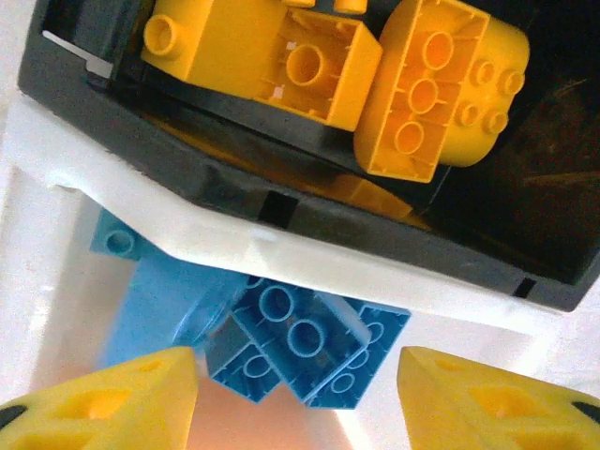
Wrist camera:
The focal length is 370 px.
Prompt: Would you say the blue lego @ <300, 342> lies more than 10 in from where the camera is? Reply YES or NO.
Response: NO

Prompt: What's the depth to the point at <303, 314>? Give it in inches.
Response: The depth is 5.0 in.

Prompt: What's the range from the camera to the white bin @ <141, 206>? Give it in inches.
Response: 2.9 in or so.

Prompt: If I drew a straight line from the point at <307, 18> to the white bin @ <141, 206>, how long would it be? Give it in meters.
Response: Roughly 0.082 m.

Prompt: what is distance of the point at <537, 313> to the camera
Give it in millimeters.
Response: The depth is 124 mm.

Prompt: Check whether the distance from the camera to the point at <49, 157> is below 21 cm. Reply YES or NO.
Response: YES

